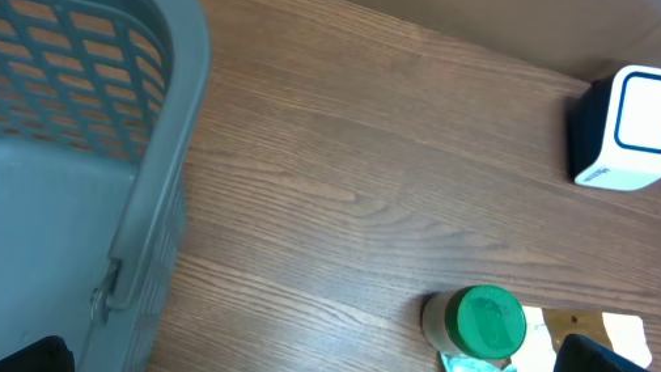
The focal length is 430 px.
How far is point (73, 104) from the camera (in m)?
0.33
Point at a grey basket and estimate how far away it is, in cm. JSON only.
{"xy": [45, 67], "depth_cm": 28.9}
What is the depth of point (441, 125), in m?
0.52
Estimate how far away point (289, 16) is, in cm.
54.0
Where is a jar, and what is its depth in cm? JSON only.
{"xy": [473, 316], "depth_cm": 37.6}
